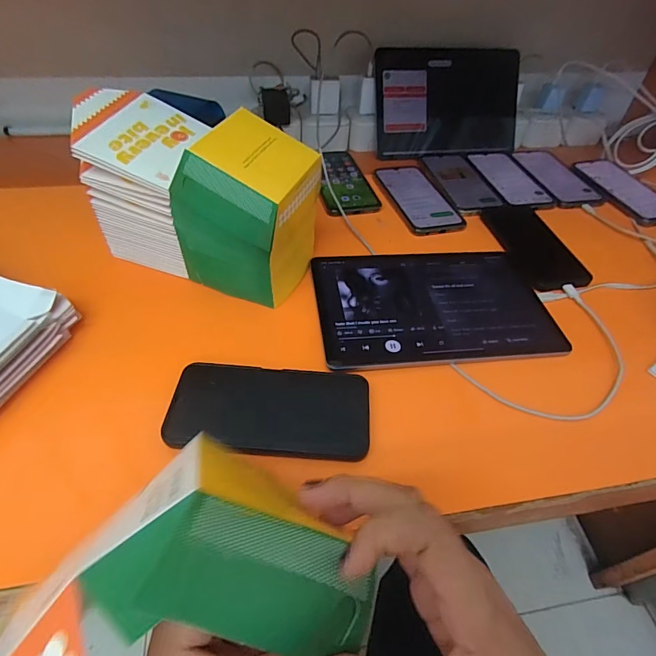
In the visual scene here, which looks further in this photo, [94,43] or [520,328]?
[94,43]

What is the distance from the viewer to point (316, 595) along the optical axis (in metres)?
0.163

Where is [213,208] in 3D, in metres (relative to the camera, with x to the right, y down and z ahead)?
(-0.103, -0.107, 0.364)

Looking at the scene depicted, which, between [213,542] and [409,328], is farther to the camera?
[409,328]

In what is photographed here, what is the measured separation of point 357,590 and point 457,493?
162 mm

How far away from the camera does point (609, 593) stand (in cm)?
98.2

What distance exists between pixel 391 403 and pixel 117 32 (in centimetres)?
69.5

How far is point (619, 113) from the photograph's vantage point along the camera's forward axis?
2.688 ft

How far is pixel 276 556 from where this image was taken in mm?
161

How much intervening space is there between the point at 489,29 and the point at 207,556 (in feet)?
2.687

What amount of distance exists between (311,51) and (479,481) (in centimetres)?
64.4

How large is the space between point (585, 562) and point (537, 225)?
943 millimetres

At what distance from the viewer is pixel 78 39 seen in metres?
0.611

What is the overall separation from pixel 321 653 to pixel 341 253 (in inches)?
16.01

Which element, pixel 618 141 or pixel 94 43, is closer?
pixel 94 43

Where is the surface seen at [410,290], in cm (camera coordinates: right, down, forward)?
(9.2, -4.2, 45.3)

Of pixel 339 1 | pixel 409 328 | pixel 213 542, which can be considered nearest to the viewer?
pixel 213 542

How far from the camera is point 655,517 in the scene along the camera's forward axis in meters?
0.853

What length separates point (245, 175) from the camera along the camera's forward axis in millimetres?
344

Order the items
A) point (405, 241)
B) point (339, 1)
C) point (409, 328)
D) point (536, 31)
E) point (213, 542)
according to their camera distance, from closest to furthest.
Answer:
point (213, 542)
point (409, 328)
point (405, 241)
point (339, 1)
point (536, 31)

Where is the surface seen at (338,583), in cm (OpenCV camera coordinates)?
(0.4, 10.5, 16.7)

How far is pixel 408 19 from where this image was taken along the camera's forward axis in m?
0.635

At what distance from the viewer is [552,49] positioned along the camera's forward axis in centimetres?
69.2
